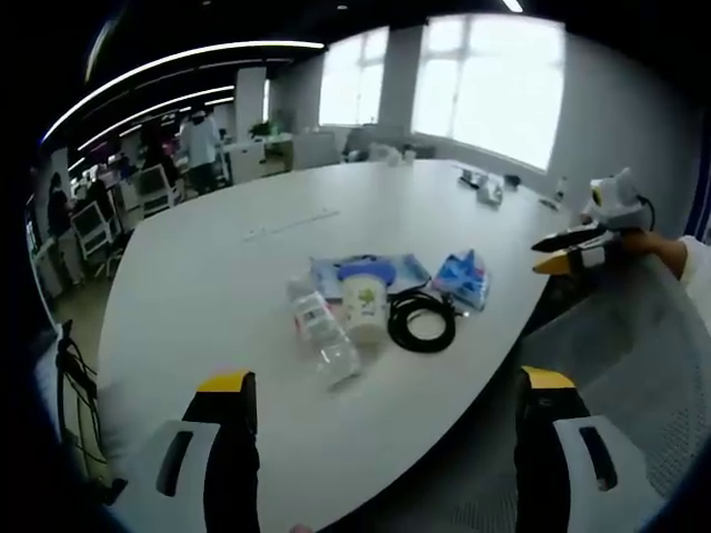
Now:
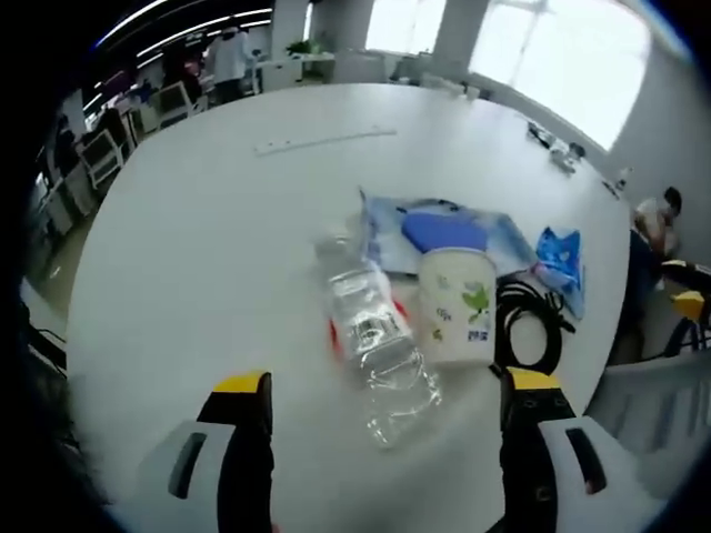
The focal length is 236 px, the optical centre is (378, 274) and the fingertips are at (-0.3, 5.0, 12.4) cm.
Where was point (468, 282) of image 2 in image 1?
[361, 289]
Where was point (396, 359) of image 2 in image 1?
[331, 339]
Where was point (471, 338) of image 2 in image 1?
[363, 314]
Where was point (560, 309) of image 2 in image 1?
[452, 303]
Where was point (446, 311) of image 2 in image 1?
[351, 305]
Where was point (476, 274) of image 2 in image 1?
[367, 285]
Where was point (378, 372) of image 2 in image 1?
[324, 349]
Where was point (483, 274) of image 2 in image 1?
[372, 284]
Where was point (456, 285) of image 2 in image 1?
[355, 293]
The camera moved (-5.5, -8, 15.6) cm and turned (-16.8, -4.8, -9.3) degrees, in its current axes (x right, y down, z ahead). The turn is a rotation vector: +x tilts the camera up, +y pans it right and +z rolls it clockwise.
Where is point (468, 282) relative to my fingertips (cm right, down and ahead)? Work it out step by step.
Match in image 1: (361, 289)
Lens distortion: small
With the camera's turn undone = (361, 289) rotated by (16.8, 4.8, 9.3) degrees = (384, 218)
Disparity in x = 384 - 468 = -84 px
Pixels from centre = 384 - 378 = 6 px
Depth = (focal length * move right - pixels from centre * move ahead) / disparity = (236 * (-5.5) - 6 * 15.6) / (-84) = (-1298 - 93.6) / (-84) = -1391.6 / (-84) = 16.6 cm
Right of the camera ≈ 6.6 cm
Down from the camera ≈ 0.6 cm
From the fingertips = (right, down, depth) - fingertips = (6.6, 0.6, 16.6) - (-0.3, 5.0, 12.4) = (6.9, -4.4, 4.2) cm
Between the fingers? no
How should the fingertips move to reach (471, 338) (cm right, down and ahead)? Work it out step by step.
Match in image 1: (363, 314)
Lens distortion: small
With the camera's turn undone = (363, 314) rotated by (16.8, 4.8, 9.3) degrees = (382, 243)
Disparity in y = 243 - 338 = -95 px
Pixels from centre = 243 - 274 = -31 px
Depth = (focal length * move down - pixels from centre * move ahead) / disparity = (236 * (-8) - (-31) * 15.6) / (-95) = (-1888 - (-483.6)) / (-95) = -1404.4 / (-95) = 14.8 cm
Right of the camera ≈ 6.4 cm
Down from the camera ≈ 4.3 cm
From the fingertips = (right, down, depth) - fingertips = (6.4, 4.3, 14.8) - (-0.3, 5.0, 12.4) = (6.7, -0.7, 2.4) cm
Between the fingers? no
